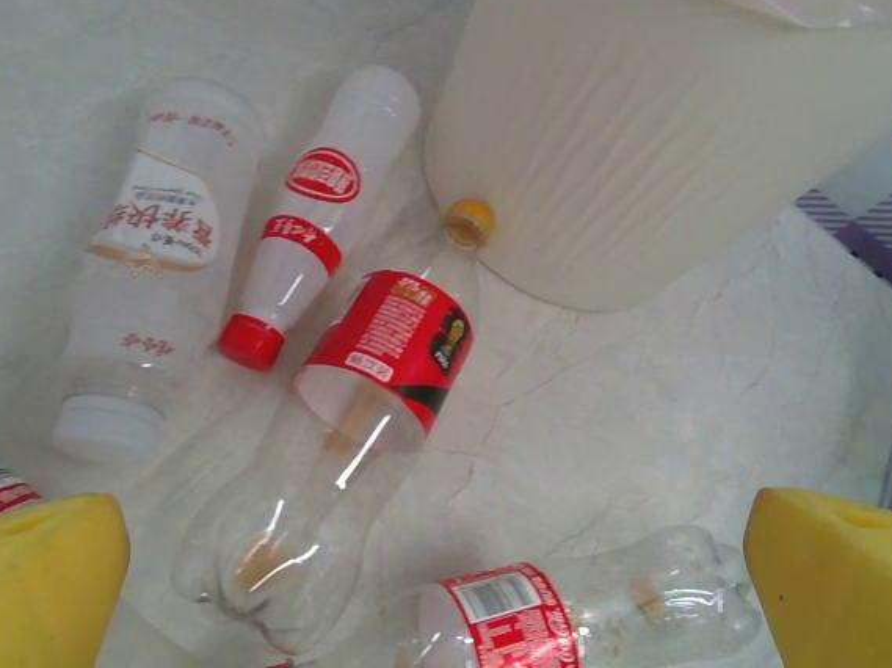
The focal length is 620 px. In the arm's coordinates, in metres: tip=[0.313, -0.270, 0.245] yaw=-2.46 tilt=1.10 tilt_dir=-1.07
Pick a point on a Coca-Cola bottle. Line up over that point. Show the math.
Coca-Cola bottle: at (273, 546)
Going straight down, the gripper lands at: (270, 646)
Gap right in the picture ≈ -0.005 m
Gap up in the picture ≈ 0.035 m
Picture right, in the arm's axes = (cos(yaw), sin(yaw)) = (cos(-2.46), sin(-2.46)) = (-0.777, -0.630)
Picture up, in the arm's axes = (-sin(yaw), cos(yaw)) = (0.630, -0.777)
Move = gap right * picture right + gap up * picture up = -0.005 * (-0.777, -0.630) + 0.035 * (0.630, -0.777) = (0.026, -0.024) m
New position = tip + move = (0.313, -0.270) + (0.026, -0.024) = (0.339, -0.294) m
Distance to move = sqrt(0.026^2 + (-0.024)^2) = 0.035 m
Lined up already (within 0.02 m)? 0.035 >= 0.02, so no
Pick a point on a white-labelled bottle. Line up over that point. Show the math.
White-labelled bottle: at (319, 220)
Going straight down, the gripper lands at: (270, 646)
Gap right in the picture ≈ -0.006 m (measured in the arm's xy plane; from this camera angle, the point appears right of the landing spot)
Gap up in the picture ≈ 0.198 m
Picture right, in the arm's axes = (cos(yaw), sin(yaw)) = (cos(-2.46), sin(-2.46)) = (-0.777, -0.630)
Picture up, in the arm's axes = (-sin(yaw), cos(yaw)) = (0.630, -0.777)
Move = gap right * picture right + gap up * picture up = -0.006 * (-0.777, -0.630) + 0.198 * (0.630, -0.777) = (0.129, -0.150) m
New position = tip + move = (0.313, -0.270) + (0.129, -0.150) = (0.442, -0.420) m
Distance to move = sqrt(0.129^2 + (-0.150)^2) = 0.198 m
Lined up already (within 0.02 m)? 0.198 >= 0.02, so no
